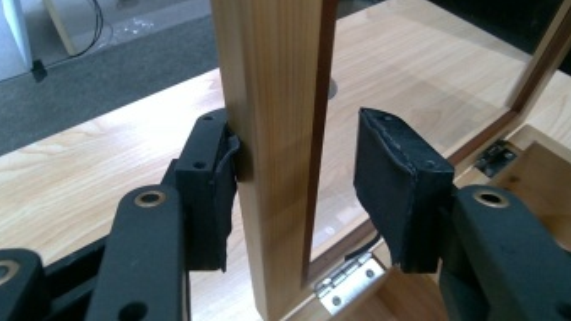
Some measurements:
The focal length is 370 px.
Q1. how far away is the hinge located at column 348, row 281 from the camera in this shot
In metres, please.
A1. approximately 0.189 m

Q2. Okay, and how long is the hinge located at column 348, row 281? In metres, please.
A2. approximately 0.036 m

